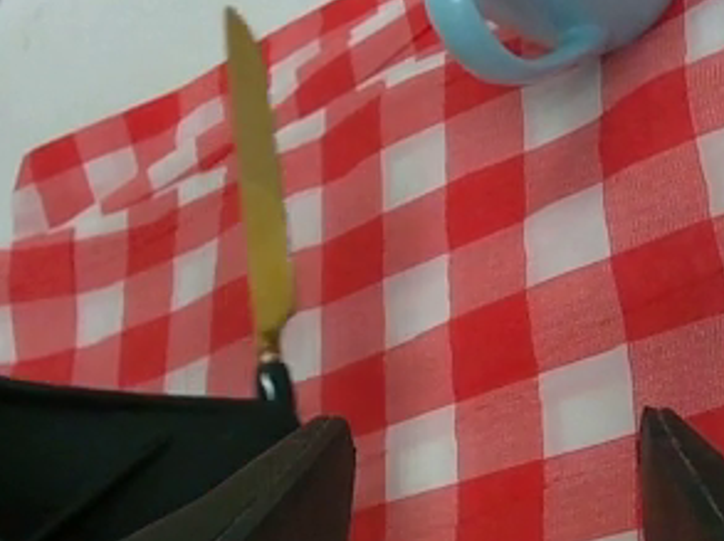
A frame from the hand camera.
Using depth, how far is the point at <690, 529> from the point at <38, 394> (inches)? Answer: My estimate is 7.2 in.
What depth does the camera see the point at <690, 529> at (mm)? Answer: 94 mm, roughly.
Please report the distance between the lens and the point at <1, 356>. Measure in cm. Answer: It's 49.8 cm away.
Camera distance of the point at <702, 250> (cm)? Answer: I'd say 26.9 cm.
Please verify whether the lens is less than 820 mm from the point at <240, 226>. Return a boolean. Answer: True
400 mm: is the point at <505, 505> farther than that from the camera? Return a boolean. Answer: False
